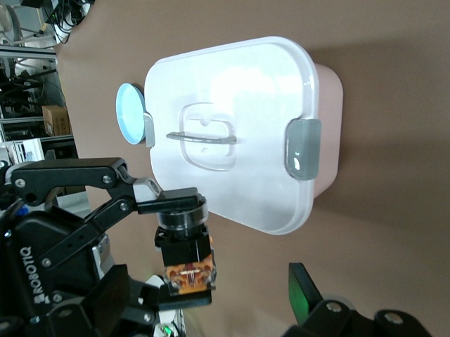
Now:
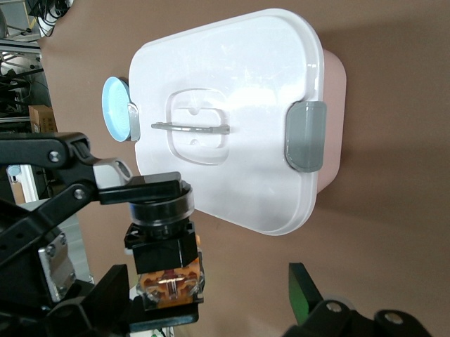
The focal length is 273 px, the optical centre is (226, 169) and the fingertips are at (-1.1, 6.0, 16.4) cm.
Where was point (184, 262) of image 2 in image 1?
[200, 258]
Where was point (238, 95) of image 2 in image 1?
[243, 110]
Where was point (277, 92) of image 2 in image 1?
[278, 110]
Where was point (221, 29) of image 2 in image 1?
[228, 52]
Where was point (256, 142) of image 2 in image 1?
[260, 153]
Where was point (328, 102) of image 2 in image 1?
[324, 117]
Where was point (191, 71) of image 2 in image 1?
[202, 87]
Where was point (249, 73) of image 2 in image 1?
[254, 92]
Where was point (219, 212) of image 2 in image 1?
[227, 213]
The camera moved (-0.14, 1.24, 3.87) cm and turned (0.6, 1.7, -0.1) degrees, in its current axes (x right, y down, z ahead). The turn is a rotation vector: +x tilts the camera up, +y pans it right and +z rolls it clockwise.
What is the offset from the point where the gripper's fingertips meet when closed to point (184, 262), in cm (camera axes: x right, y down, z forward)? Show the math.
In image 1: (200, 258)
Lens distortion: small
Without the rotation = (200, 258) rotated by (-0.6, -1.7, 0.1) degrees = (192, 261)
Disparity in x = 192 - 184 = 8 px, too small to triangulate
Depth ≈ 13.6 cm
Right of the camera = (x - centre x) · depth / focal length = (184 - 226) · 13.6 / 273 = -2.1 cm
Down from the camera = (y - centre y) · depth / focal length = (262 - 169) · 13.6 / 273 = 4.6 cm
Offset = (right, down, depth) - fingertips = (-2.1, 4.6, 13.6) - (-1.1, 6.0, 16.4) = (-1.0, -1.4, -2.8) cm
Between the fingers? maybe
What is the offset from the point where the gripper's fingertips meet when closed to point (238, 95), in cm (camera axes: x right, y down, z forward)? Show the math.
In image 1: (243, 110)
Lens distortion: small
Without the rotation = (243, 110) rotated by (-0.6, -1.7, 0.1) degrees = (235, 113)
Disparity in y = 113 - 95 = 18 px
Pixels from centre = 113 - 169 = -56 px
Depth = (focal length · move down - pixels from centre · move ahead) / disparity = (273 · 1.24 - (-56) · 3.87) / 18 = (338.52 - (-216.72)) / 18 = 555.24 / 18 = 30.8 cm
Right of the camera = (x - centre x) · depth / focal length = (238 - 226) · 30.8 / 273 = 1.4 cm
Down from the camera = (y - centre y) · depth / focal length = (95 - 169) · 30.8 / 273 = -8.3 cm
Offset = (right, down, depth) - fingertips = (1.4, -8.3, 30.8) - (-1.1, 6.0, 16.4) = (2.5, -14.3, 14.4) cm
Between the fingers? no
